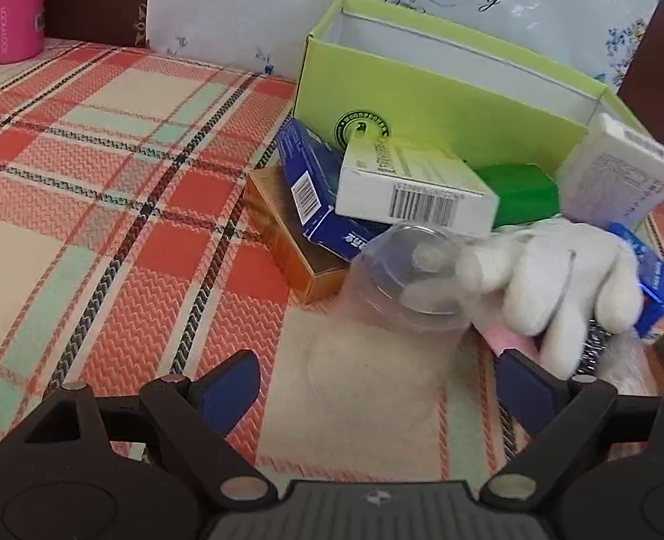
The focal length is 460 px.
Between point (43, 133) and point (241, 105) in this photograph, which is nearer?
point (43, 133)

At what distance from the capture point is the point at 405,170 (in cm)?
19.1

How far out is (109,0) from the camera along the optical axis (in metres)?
0.367

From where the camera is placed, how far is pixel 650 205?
0.769ft

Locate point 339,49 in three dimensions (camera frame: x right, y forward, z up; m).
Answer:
(0.002, 0.242, 0.127)

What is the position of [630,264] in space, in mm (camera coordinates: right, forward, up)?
(148, 192, 1)

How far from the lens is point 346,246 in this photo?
7.89 inches

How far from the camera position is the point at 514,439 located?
19.3 centimetres

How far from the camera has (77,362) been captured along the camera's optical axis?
0.574 ft

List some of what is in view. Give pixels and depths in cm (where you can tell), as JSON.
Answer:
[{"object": "white barcoded box", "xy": [414, 189], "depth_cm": 17.6}, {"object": "counter", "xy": [96, 223], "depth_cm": 23.0}, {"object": "white glove", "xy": [555, 284], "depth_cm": 17.6}, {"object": "gold box", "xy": [292, 235]}, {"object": "open green box", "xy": [445, 101], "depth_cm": 25.5}, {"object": "clear plastic cup", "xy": [408, 281]}]

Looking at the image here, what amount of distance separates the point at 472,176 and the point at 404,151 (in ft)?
0.137

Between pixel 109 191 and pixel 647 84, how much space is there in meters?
0.493

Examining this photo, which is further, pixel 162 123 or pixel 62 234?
pixel 162 123

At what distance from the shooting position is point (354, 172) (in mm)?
176

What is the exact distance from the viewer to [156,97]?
0.325 m

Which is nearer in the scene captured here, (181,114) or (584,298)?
(584,298)

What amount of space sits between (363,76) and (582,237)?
6.10 inches

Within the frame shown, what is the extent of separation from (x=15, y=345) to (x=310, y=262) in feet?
0.489
